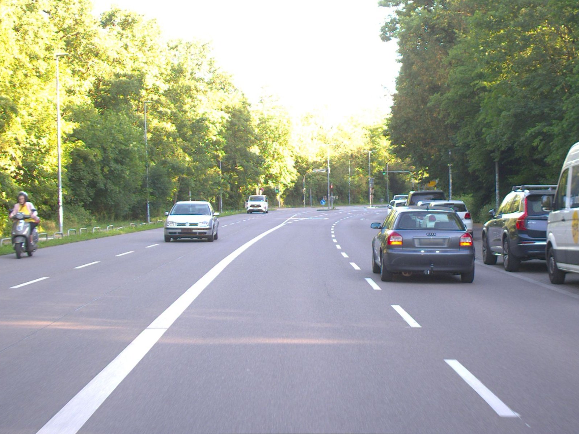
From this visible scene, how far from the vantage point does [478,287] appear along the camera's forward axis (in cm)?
2142

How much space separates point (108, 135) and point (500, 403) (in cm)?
6549

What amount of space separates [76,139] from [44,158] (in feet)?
46.7

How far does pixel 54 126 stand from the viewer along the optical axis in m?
59.8

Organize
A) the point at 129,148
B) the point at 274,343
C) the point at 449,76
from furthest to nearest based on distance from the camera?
the point at 129,148 > the point at 449,76 > the point at 274,343

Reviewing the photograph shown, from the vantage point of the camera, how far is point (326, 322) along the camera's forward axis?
15.1 m

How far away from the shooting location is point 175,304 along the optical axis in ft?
57.0

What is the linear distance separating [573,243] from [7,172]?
30.1 metres

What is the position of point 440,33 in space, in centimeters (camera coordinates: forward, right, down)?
(6878, 839, -1010)

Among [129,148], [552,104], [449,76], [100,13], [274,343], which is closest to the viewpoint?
[274,343]

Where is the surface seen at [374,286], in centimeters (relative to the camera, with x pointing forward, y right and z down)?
(2106, 144, 117)

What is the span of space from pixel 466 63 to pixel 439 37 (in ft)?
41.2

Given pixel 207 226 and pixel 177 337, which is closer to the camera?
pixel 177 337

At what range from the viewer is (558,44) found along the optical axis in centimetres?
4431

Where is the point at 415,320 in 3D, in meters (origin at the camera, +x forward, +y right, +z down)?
(15.40, 1.57, 1.28)

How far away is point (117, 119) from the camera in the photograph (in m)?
75.3

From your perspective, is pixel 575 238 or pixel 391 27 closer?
pixel 575 238

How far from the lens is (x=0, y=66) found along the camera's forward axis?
4561 cm

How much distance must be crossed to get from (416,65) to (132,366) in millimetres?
62237

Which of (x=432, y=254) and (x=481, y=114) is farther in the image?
(x=481, y=114)

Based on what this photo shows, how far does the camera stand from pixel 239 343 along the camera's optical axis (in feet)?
42.3

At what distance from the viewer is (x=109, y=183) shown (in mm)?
76607

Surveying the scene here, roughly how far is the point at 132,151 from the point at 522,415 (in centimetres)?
6896
